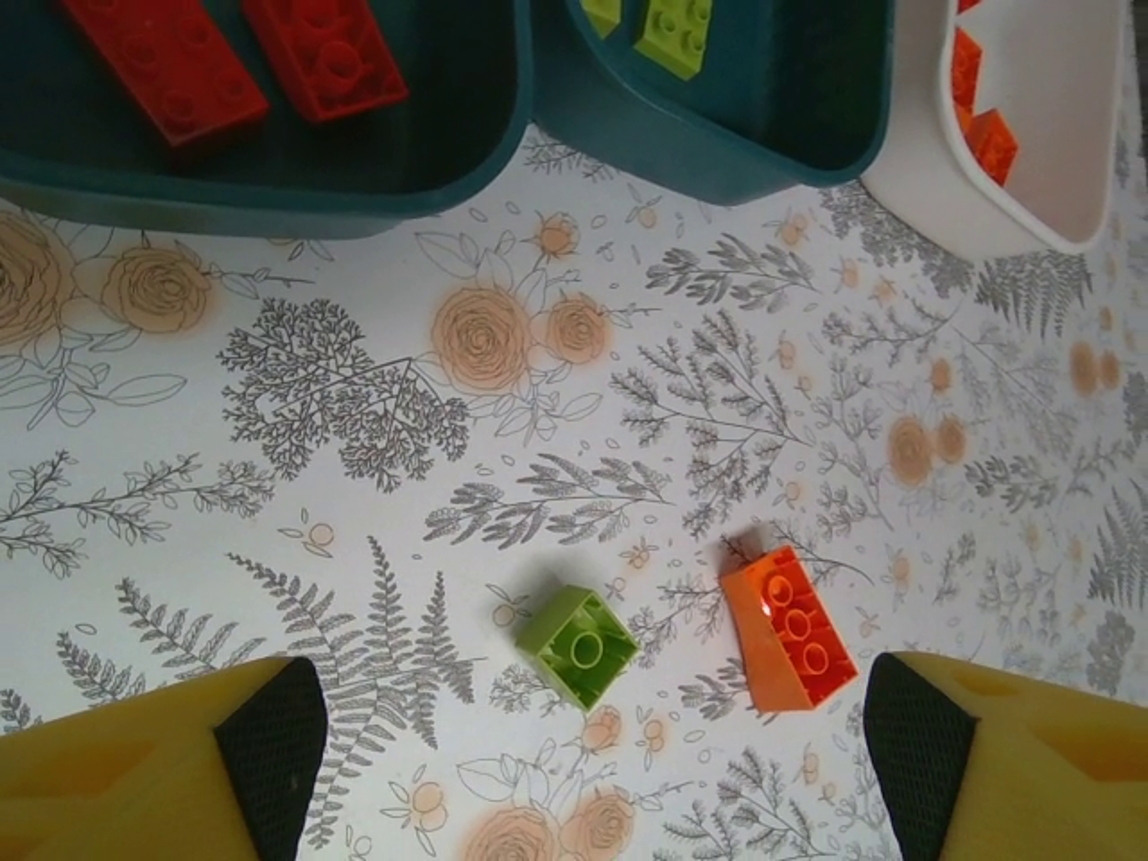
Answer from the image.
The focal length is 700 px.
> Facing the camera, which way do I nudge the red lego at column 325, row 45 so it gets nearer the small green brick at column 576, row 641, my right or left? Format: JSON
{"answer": "left"}
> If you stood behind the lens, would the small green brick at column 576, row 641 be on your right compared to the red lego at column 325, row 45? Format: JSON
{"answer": "yes"}
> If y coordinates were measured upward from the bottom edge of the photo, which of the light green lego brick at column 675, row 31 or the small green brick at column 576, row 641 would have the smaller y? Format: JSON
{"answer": "the small green brick"}
